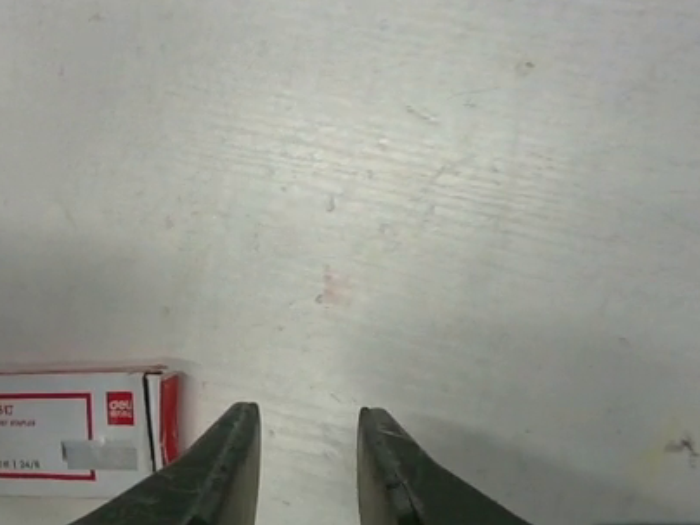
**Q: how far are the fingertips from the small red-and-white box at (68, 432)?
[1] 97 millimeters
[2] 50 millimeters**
1

